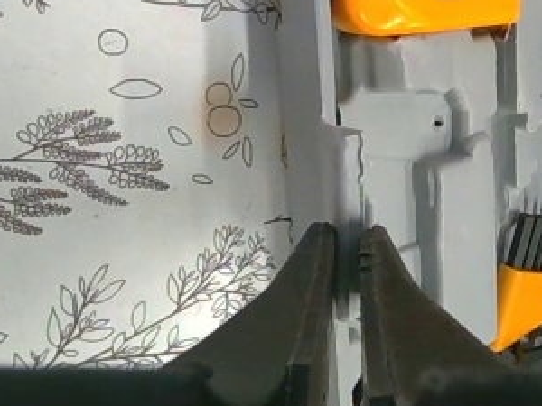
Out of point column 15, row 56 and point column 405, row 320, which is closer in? point column 405, row 320
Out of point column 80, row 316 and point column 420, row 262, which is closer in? point column 80, row 316
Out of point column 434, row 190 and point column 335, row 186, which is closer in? point column 335, row 186
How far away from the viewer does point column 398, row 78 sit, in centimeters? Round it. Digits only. 17
